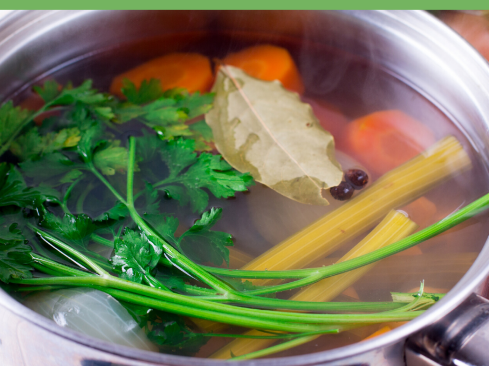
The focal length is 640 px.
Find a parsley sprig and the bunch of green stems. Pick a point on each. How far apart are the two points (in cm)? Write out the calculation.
Parsley sprig: at (131, 222), depth: about 22.8 cm
Bunch of green stems: at (233, 298), depth: about 20.3 cm
Gap in the image plane: about 4.3 cm
Depth gap = 22.8 - 20.3 = 2.5 cm
Distance = sqrt(gap in the image plane^2 + depth gap^2) = sqrt(4.3^2 + 2.5^2) = 5.0 cm
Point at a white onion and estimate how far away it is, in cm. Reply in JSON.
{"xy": [90, 315], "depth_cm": 19.6}
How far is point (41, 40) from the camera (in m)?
0.277
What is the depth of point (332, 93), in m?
0.295
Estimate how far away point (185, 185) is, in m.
0.238
